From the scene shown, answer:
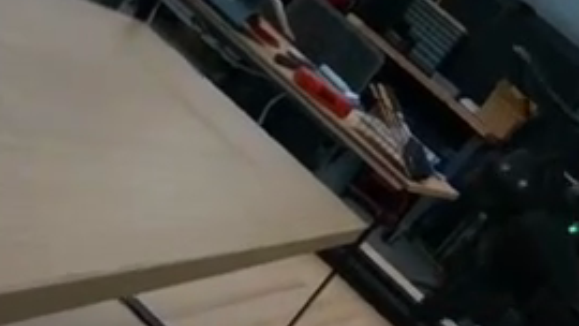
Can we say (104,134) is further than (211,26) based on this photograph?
No

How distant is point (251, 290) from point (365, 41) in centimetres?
255.0

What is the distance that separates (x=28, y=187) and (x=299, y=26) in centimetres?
298.5

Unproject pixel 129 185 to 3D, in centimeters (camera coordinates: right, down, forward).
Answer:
(-5.3, 0.8, 24.9)

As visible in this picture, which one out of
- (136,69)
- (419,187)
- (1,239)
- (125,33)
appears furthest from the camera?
(419,187)

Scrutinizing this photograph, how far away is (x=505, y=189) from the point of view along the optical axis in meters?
0.52

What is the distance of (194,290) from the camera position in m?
0.54

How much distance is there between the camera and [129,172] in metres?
0.26

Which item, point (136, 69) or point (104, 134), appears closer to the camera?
point (104, 134)

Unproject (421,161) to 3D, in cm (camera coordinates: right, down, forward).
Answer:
(43.8, -0.4, 228.3)

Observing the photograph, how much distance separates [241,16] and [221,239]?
2.14 meters

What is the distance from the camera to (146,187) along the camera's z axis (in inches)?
10.07

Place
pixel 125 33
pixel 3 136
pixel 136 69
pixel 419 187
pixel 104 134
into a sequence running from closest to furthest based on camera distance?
pixel 3 136 < pixel 104 134 < pixel 136 69 < pixel 125 33 < pixel 419 187

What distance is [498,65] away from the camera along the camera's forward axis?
16.403ft

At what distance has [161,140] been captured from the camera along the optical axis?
30.6 cm

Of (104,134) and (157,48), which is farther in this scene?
(157,48)

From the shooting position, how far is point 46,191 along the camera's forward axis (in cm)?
21.0

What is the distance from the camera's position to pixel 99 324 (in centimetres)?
43.4

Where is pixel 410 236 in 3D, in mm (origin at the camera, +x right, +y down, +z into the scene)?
(830, 504, 4680)

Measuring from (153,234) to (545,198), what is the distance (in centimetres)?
37.7

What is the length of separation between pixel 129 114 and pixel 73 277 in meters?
0.13

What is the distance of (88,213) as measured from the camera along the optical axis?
21.3cm

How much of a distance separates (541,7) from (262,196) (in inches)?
199.51
